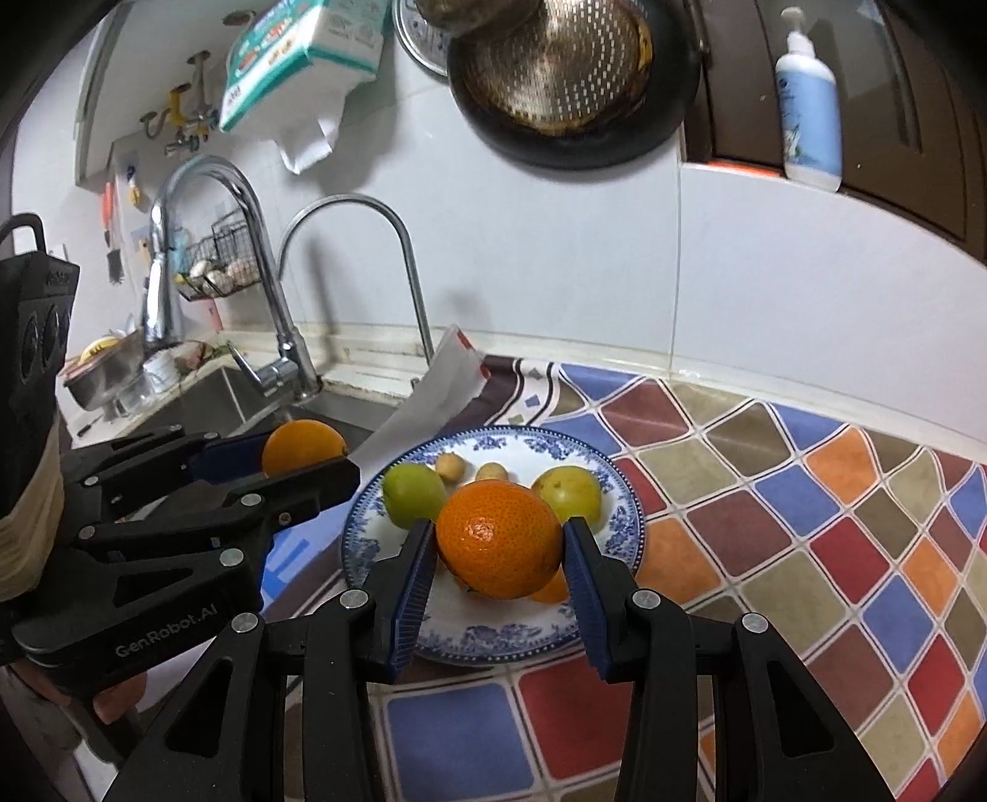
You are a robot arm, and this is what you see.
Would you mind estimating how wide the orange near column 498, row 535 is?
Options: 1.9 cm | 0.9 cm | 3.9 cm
3.9 cm
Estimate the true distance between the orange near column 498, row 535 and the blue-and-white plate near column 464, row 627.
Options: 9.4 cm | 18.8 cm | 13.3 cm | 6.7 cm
13.3 cm
